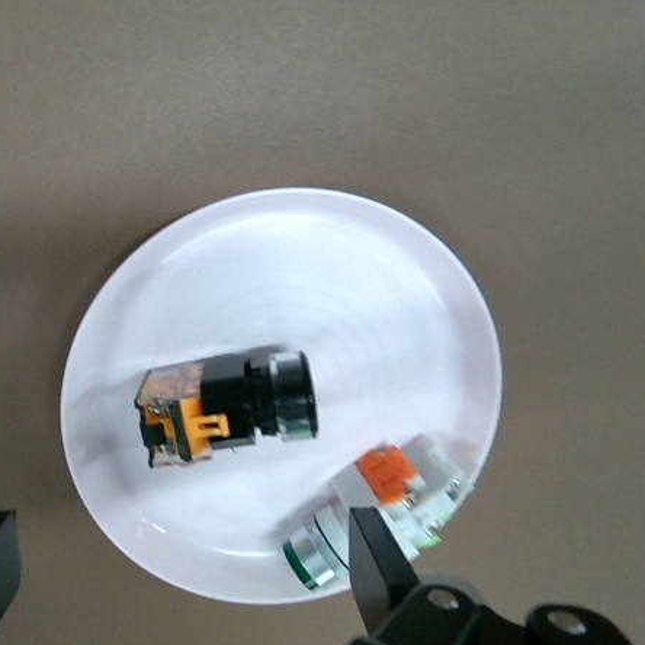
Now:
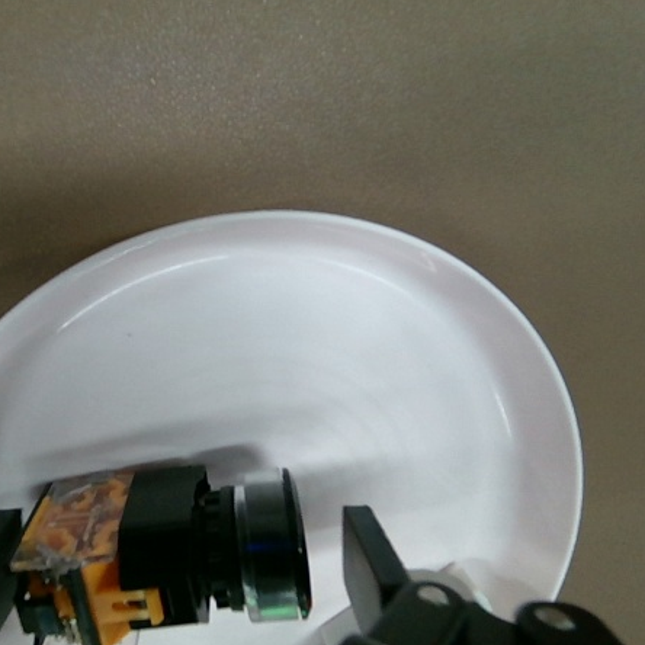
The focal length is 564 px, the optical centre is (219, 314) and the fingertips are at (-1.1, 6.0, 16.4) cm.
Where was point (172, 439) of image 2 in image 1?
[227, 339]
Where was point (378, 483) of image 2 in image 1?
[365, 373]
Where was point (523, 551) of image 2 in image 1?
[467, 422]
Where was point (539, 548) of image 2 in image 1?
[476, 418]
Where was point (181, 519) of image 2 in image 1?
[237, 375]
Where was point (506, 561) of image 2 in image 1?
[456, 431]
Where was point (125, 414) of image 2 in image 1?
[197, 323]
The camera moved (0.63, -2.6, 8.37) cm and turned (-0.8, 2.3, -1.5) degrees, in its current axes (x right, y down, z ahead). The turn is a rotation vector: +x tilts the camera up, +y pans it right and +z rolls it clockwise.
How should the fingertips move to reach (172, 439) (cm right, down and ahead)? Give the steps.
In image 1: (227, 339)
Lens distortion: small
Without the rotation = (227, 339) rotated by (0.8, -2.3, 1.5) degrees = (204, 331)
Disparity in y = 331 - 439 = -108 px
Pixels from centre = 331 - 314 = 17 px
Depth = (focal length × move down - pixels from centre × move ahead) / disparity = (564 × (-2.6) - 17 × 8.37) / (-108) = (-1466.4 - 142.29) / (-108) = -1608.69 / (-108) = 14.9 cm
Right of the camera = (x - centre x) × depth / focal length = (172 - 219) × 14.9 / 564 = -1.2 cm
Down from the camera = (y - centre y) × depth / focal length = (439 - 314) × 14.9 / 564 = 3.3 cm
From the fingertips = (right, down, depth) - fingertips = (-1.2, 3.3, 14.9) - (-1.1, 6.0, 16.4) = (-0.1, -2.7, -1.5) cm
If I closed now, would that point be between the fingertips? no
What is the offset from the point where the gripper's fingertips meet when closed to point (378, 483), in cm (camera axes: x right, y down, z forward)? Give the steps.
In image 1: (365, 373)
Lens distortion: small
Without the rotation = (365, 373) rotated by (0.8, -2.3, 1.5) degrees = (339, 368)
Disparity in y = 368 - 483 = -115 px
Pixels from centre = 368 - 314 = 54 px
Depth = (focal length × move down - pixels from centre × move ahead) / disparity = (564 × (-2.6) - 54 × 8.37) / (-115) = (-1466.4 - 451.98) / (-115) = -1918.38 / (-115) = 16.7 cm
Right of the camera = (x - centre x) × depth / focal length = (378 - 219) × 16.7 / 564 = 4.7 cm
Down from the camera = (y - centre y) × depth / focal length = (483 - 314) × 16.7 / 564 = 5.0 cm
From the fingertips = (right, down, depth) - fingertips = (4.7, 5.0, 16.7) - (-1.1, 6.0, 16.4) = (5.8, -1.0, 0.3) cm
If I closed now, would that point be between the fingertips? no
